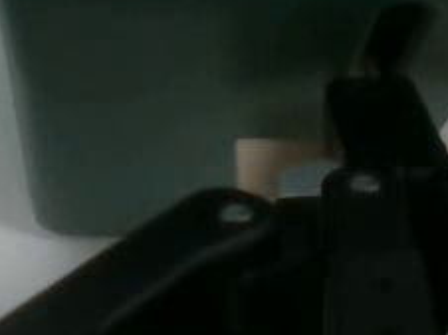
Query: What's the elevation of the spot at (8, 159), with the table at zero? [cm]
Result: The spot at (8, 159) is 0.0 cm above the table.
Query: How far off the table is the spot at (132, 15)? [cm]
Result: Relative to the table, the height of the spot at (132, 15) is 14.3 cm.
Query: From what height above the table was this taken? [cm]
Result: The camera is 30.8 cm above the table.
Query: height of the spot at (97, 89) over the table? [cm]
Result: Measured up from the table, the spot at (97, 89) is at 11.2 cm.
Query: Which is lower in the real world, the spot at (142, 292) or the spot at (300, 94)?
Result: The one that's lower is the spot at (300, 94).
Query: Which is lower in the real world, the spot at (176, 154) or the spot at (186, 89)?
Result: The one that's lower is the spot at (176, 154).
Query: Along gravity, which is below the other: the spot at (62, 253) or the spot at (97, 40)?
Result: Of the spot at (62, 253) and the spot at (97, 40), the spot at (62, 253) is lower.
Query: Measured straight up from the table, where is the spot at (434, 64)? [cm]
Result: Measured up from the table, the spot at (434, 64) is at 12.1 cm.
